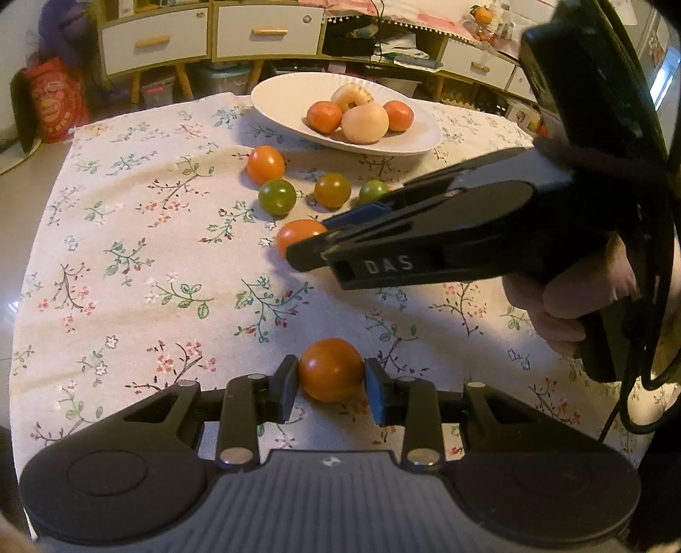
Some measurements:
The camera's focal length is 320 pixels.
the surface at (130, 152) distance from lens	25.4 centimeters.
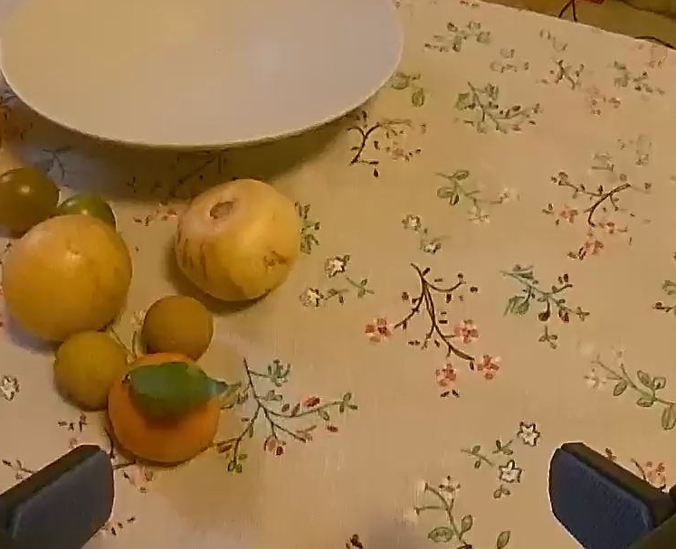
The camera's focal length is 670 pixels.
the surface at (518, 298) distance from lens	27.7 centimeters.
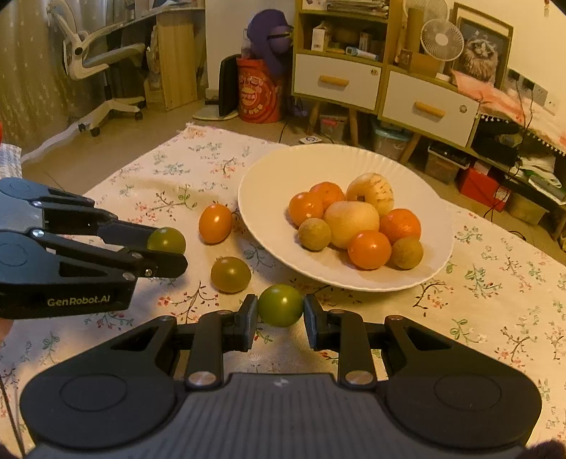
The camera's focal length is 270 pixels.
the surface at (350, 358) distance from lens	6.6 centimeters.
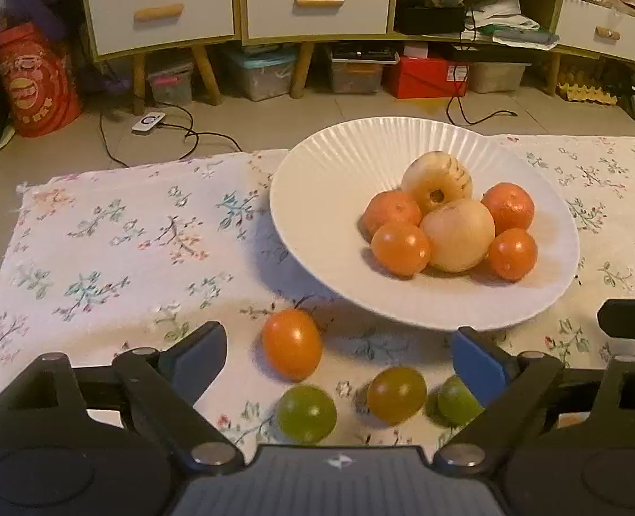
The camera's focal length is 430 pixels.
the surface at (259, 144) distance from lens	94.8 centimeters.
